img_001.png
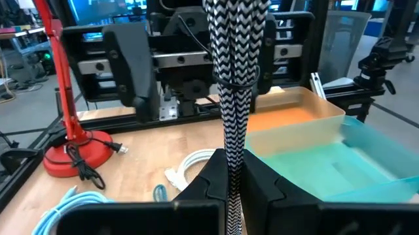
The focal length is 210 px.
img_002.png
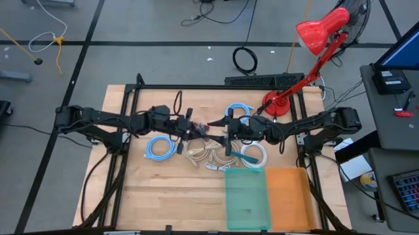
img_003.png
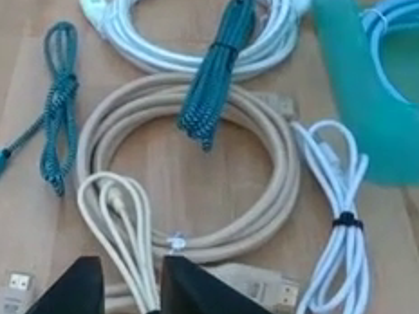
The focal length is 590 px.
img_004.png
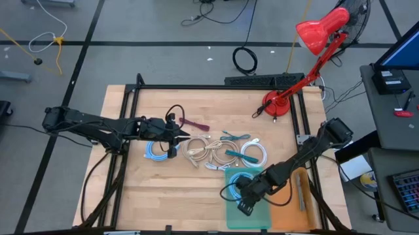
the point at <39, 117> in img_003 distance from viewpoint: 357 millimeters
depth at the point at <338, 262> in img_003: 302 millimeters
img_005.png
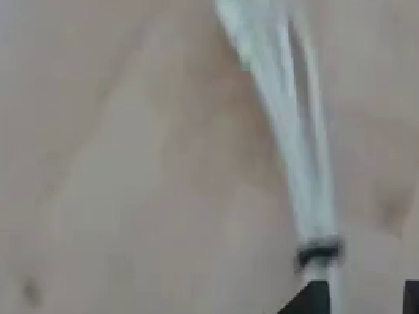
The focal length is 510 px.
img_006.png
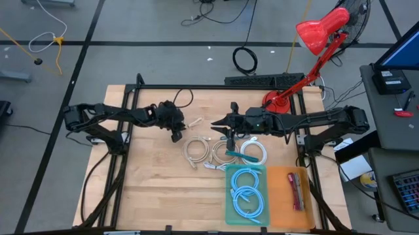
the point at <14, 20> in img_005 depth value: 175 millimeters
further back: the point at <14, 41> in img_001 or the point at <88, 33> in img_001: The point at <14, 41> in img_001
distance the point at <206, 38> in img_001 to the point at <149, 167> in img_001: 359 millimeters
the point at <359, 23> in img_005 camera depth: 165 millimeters
